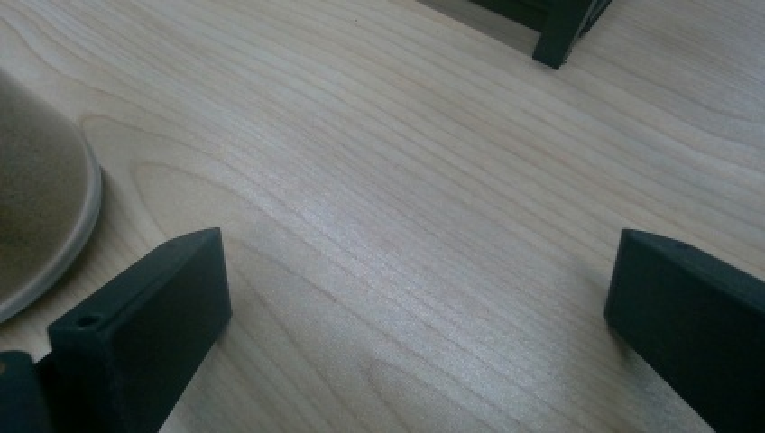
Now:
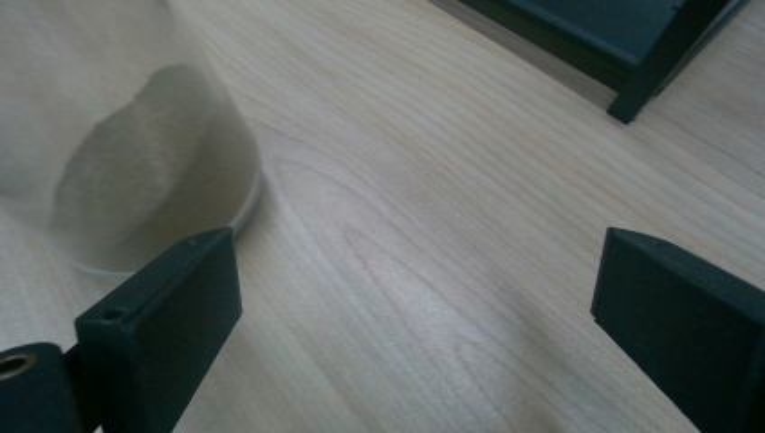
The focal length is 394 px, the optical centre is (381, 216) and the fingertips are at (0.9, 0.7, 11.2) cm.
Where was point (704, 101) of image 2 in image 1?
[639, 34]
